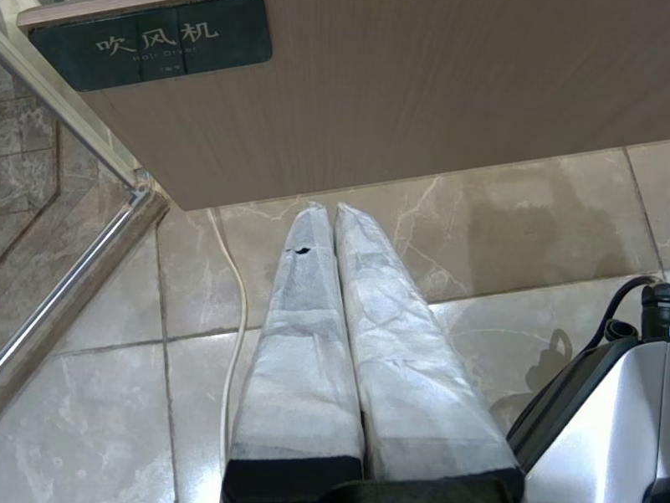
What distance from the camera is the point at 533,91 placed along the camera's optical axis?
13.64 inches

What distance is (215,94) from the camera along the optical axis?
28.3 cm

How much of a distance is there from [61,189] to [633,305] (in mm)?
676

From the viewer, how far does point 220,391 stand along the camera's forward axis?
59.1 cm

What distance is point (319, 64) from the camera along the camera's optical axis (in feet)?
0.91

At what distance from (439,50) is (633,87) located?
0.16 metres

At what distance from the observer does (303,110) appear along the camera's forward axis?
0.32 metres

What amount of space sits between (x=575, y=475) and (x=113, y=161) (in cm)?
49.3

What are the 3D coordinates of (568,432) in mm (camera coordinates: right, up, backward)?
(150, -119, -371)

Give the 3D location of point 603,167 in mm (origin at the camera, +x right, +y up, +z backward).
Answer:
(316, 99, -683)

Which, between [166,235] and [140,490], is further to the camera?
[166,235]

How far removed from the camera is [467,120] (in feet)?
1.22

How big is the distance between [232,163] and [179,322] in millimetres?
299

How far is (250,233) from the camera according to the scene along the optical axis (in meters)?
0.65

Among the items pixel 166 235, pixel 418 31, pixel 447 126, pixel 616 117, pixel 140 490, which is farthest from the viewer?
pixel 166 235

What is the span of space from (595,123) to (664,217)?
0.32 meters

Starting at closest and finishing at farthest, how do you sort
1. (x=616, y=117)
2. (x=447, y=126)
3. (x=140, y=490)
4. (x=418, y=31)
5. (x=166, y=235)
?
1. (x=418, y=31)
2. (x=447, y=126)
3. (x=616, y=117)
4. (x=140, y=490)
5. (x=166, y=235)

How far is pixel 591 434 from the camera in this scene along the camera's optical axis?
37.2 centimetres

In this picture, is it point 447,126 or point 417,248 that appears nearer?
point 447,126

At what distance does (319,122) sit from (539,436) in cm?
26.0

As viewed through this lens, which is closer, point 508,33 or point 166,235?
point 508,33

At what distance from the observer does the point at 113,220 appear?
0.60m

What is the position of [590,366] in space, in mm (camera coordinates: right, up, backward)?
(175, -81, -397)
